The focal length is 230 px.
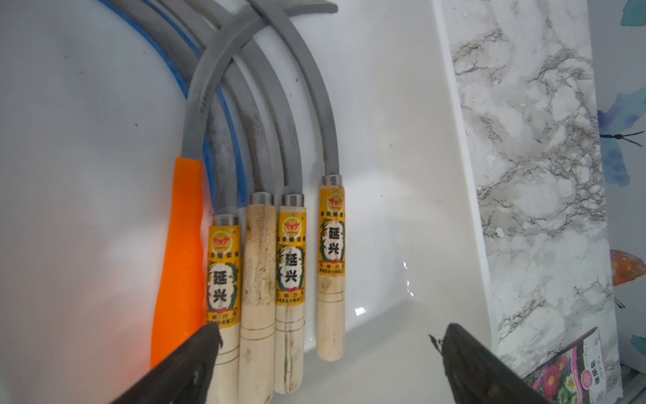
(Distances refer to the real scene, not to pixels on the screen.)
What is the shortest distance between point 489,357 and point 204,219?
16.6cm

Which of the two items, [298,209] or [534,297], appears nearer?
[298,209]

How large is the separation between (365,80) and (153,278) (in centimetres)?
21.4

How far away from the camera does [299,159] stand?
0.17m

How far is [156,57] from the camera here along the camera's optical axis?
0.490ft

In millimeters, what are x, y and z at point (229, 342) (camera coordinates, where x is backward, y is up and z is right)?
(-150, -85, -64)

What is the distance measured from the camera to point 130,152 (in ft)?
0.48

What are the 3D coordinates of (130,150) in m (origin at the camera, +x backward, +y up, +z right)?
(-0.147, 0.034, -0.127)

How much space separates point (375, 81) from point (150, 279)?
221mm

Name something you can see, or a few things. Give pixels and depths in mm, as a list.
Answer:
- orange handle (180, 244): 146 mm

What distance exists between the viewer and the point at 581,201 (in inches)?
12.35

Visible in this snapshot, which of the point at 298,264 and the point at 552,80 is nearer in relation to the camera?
the point at 298,264

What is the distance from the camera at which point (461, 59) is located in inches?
9.48

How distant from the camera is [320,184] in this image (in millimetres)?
187

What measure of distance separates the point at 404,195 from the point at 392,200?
0.036 feet

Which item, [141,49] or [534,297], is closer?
[141,49]

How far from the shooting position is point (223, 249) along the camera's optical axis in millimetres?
149

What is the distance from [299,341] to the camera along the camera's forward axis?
0.557 feet
